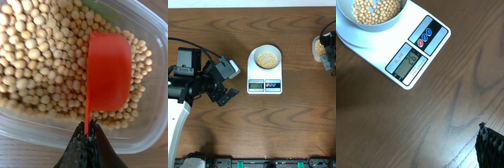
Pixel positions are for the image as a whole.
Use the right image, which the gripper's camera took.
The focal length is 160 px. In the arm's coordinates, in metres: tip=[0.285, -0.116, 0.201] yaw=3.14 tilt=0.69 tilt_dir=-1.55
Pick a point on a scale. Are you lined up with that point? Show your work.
Scale: at (387, 46)
Going straight down, the gripper lands at: (403, 123)
Error right in the picture ≈ -0.032 m
Error up in the picture ≈ 0.139 m
Picture right, in the arm's axes = (cos(yaw), sin(yaw)) = (cos(3.14), sin(3.14)) = (-1.000, 0.002)
Picture up, in the arm's axes = (-sin(yaw), cos(yaw)) = (-0.002, -1.000)
Move = error right × picture right + error up × picture up = -0.032 × (-1.000, 0.002) + 0.139 × (-0.002, -1.000) = (0.032, -0.139) m
New position = tip + move = (0.285, -0.116) + (0.032, -0.139) = (0.317, -0.255) m
Distance to move = √(0.032² + (-0.139)²) = 0.143 m
Lined up (within 0.02 m)? 0.143 ≥ 0.02, so no
